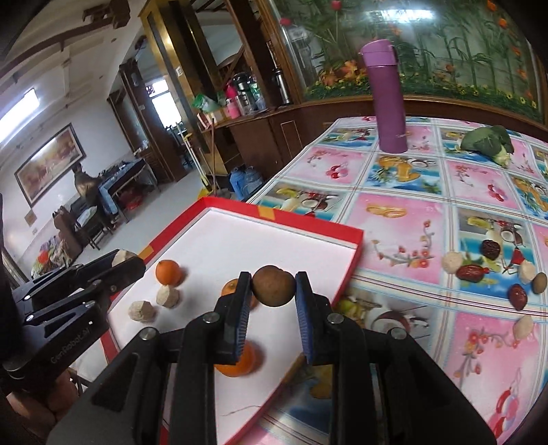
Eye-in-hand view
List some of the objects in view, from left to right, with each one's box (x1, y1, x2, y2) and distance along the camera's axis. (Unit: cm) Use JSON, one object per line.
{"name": "orange tangerine", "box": [214, 341, 256, 377], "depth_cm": 13.0}
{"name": "pink bottle", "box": [226, 98, 241, 119], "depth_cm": 157.7}
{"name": "blue plastic bottle", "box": [229, 167, 245, 200], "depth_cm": 171.6}
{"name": "blue plastic bottle", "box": [243, 167, 264, 198], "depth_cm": 162.5}
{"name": "silver thermos", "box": [274, 68, 291, 105], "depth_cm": 128.8}
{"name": "purple thermos bottle", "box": [361, 39, 408, 153], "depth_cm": 24.5}

